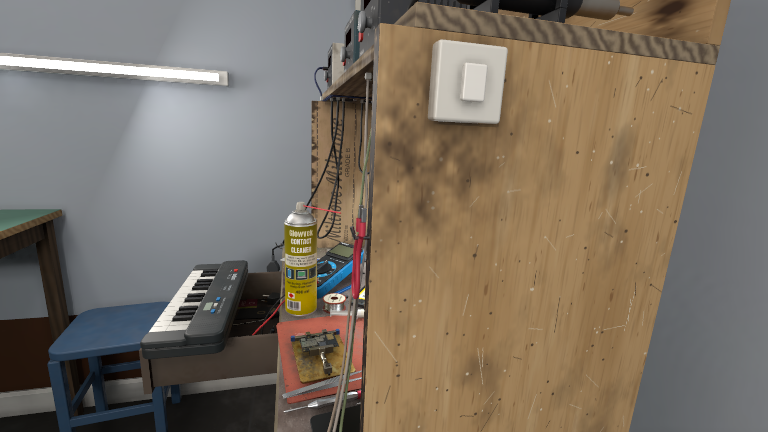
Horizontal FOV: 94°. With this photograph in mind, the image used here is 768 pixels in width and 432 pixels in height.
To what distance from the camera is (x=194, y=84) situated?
131.4 cm

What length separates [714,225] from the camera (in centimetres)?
54.0

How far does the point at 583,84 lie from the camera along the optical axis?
0.331 meters

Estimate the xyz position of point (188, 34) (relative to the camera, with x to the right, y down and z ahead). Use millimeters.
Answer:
(-687, -637, 1275)

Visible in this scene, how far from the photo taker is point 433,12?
11.19 inches

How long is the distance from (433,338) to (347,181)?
854 mm

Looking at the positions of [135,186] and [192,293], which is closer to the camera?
[192,293]

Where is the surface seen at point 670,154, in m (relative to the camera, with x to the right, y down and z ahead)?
(0.296, -0.064, 0.375)

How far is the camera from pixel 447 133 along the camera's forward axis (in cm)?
31.0

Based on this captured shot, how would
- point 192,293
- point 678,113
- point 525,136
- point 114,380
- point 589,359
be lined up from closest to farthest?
point 525,136 < point 678,113 < point 589,359 < point 192,293 < point 114,380

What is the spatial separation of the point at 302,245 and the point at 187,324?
271mm

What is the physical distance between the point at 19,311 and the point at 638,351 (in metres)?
1.895

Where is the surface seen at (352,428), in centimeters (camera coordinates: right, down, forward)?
(-4.0, 27.0, 46.2)

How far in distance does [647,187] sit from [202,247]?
1.475 meters

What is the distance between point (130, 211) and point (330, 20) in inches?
40.93

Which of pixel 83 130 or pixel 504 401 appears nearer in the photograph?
pixel 504 401

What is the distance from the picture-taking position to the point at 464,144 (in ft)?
1.037

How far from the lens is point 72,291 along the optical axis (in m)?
1.371

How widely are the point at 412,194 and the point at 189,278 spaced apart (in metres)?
0.812

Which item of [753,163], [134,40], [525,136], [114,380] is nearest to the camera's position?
[525,136]

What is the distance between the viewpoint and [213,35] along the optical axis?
4.245 ft

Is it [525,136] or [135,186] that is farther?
[135,186]

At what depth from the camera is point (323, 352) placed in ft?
1.997
